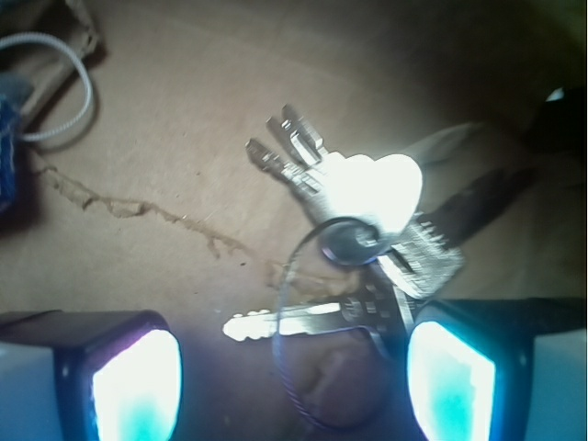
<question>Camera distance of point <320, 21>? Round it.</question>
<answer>9cm</answer>
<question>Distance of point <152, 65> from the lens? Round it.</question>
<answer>9cm</answer>
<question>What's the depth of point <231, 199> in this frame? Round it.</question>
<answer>9cm</answer>
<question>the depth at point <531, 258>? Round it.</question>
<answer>9cm</answer>
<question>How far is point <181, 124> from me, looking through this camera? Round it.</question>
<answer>9cm</answer>
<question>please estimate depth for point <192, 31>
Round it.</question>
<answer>9cm</answer>
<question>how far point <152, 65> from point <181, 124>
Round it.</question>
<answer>2cm</answer>
